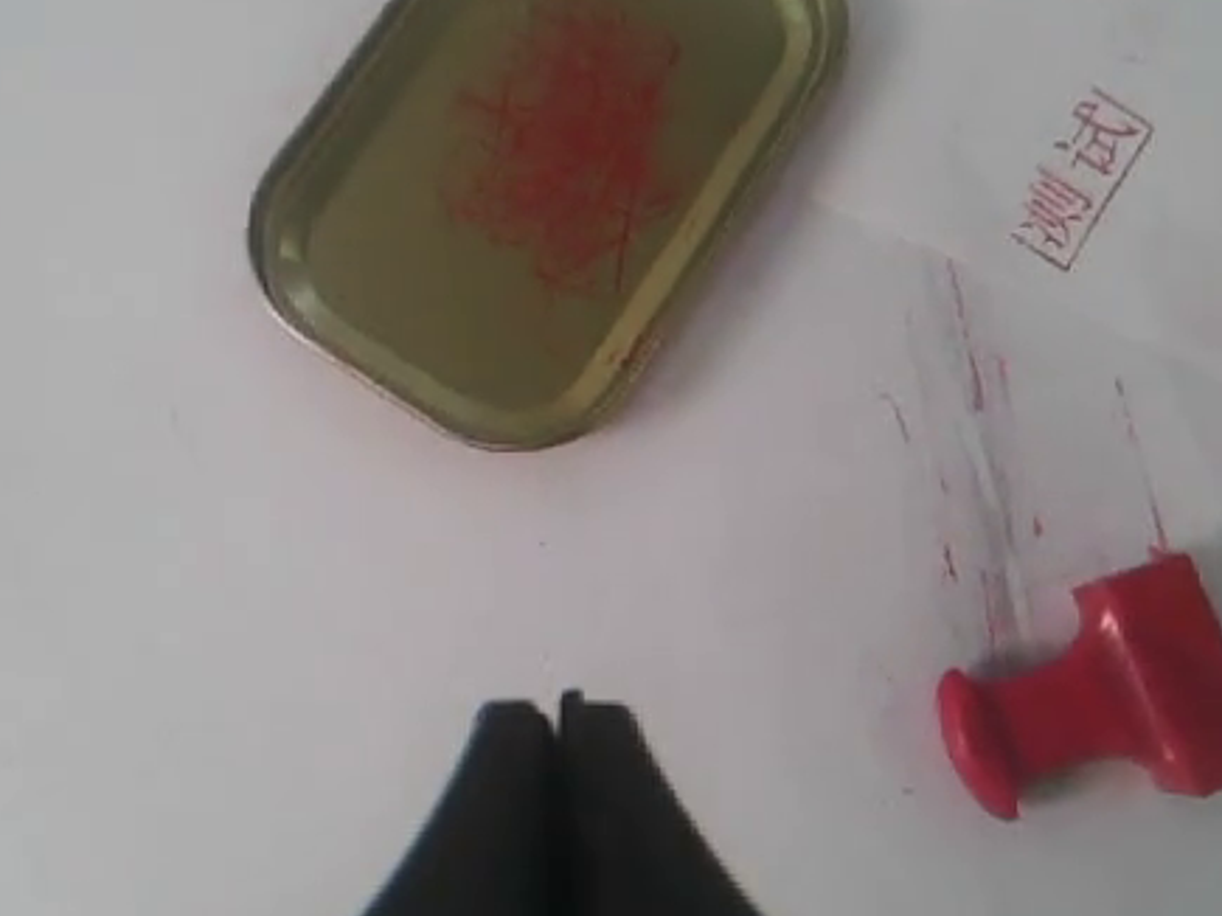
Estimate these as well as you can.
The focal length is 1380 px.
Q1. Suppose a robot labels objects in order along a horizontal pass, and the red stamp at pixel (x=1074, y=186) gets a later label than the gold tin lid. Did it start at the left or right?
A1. left

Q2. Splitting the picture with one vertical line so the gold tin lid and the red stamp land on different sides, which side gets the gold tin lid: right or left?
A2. left

